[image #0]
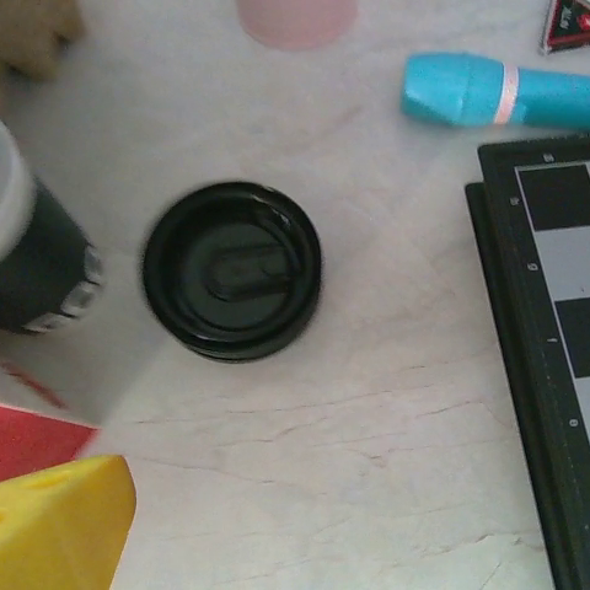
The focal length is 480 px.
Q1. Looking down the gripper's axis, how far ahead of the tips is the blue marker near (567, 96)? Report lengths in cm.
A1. 25.7 cm

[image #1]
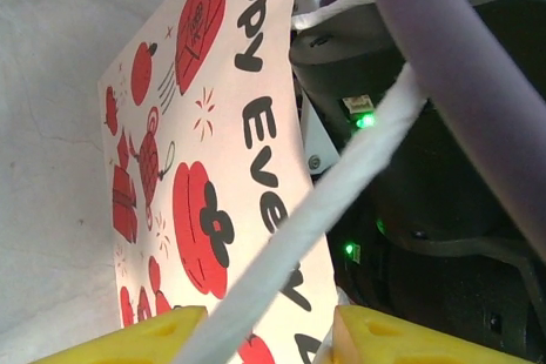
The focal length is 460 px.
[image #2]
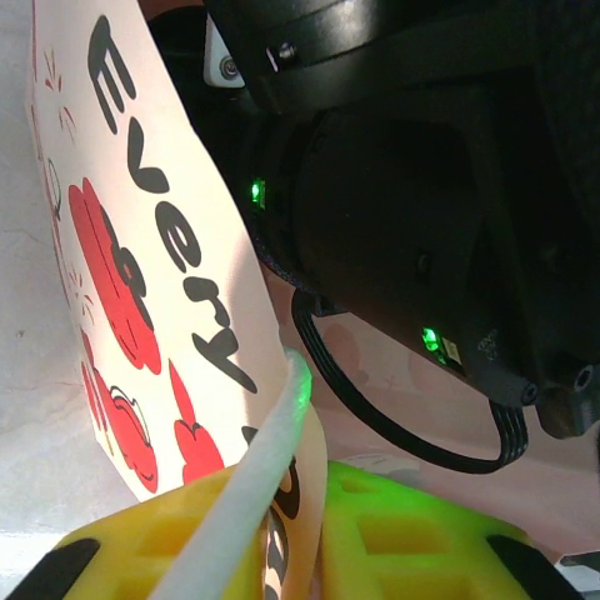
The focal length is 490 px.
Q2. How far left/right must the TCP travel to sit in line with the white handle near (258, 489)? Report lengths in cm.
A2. Left by 0.5 cm

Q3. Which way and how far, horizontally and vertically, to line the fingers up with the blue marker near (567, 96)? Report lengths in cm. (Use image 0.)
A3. Right by 12.4 cm, up by 5.2 cm

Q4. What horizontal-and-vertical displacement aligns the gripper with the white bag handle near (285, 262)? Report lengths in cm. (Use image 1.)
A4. Right by 0.2 cm, up by 3.0 cm

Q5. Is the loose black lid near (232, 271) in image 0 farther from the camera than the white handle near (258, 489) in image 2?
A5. Yes

